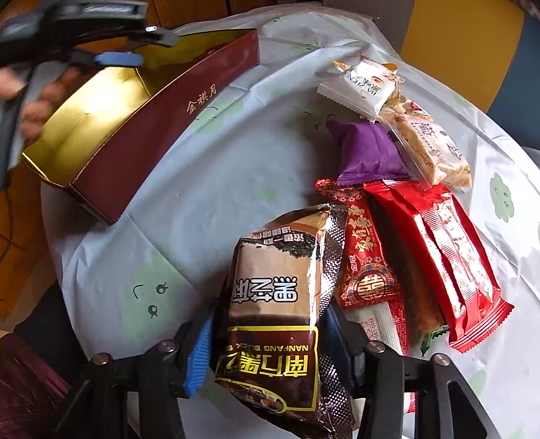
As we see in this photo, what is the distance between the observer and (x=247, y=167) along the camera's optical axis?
0.167m

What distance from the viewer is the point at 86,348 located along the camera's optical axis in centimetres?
11.3

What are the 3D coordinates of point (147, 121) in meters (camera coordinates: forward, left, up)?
(0.146, 0.091, 0.075)

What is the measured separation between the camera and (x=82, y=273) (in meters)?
0.139

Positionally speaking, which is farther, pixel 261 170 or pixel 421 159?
pixel 261 170

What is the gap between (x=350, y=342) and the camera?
0.073 m

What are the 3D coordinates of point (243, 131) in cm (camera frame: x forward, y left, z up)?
(19.0, 2.2, 7.6)

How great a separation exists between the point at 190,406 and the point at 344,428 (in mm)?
85

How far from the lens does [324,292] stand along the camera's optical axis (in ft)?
0.310

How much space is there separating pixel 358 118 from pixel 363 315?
0.169 m

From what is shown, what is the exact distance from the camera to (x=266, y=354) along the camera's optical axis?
0.076 meters

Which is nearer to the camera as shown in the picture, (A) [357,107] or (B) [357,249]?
(B) [357,249]

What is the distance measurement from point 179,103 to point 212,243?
12.4 centimetres

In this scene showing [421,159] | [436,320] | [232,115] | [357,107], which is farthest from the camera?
[232,115]

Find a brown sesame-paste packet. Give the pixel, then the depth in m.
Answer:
[283,317], 0.082 m

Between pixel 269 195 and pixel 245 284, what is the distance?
7.6cm

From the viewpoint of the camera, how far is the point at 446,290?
3.44 inches

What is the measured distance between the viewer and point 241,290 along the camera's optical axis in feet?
0.296
